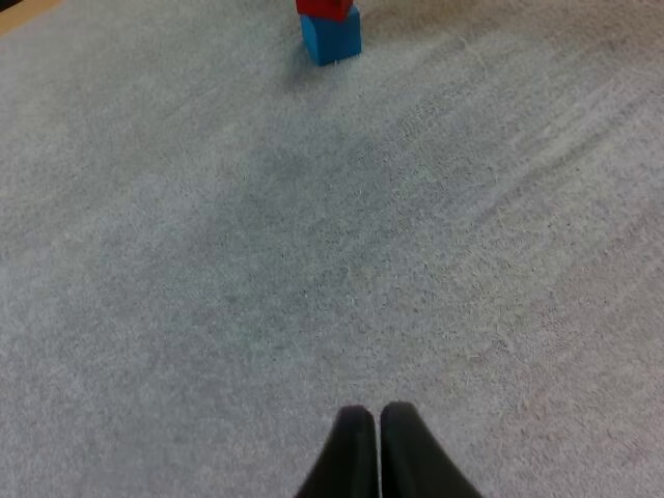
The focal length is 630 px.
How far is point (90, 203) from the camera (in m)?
0.47
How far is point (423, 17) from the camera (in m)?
0.55
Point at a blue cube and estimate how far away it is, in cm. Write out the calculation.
Pixel: (333, 37)
Edges: (304, 41), (360, 32)
Size in pixels = √((360 − 304)² + (41 − 32)²) = 57 px
Actual size ≈ 4.9 cm
Distance from the camera = focal length × actual size ÷ size in pixels = 630 × 4.9 ÷ 57 = 54.2 cm
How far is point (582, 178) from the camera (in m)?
0.45
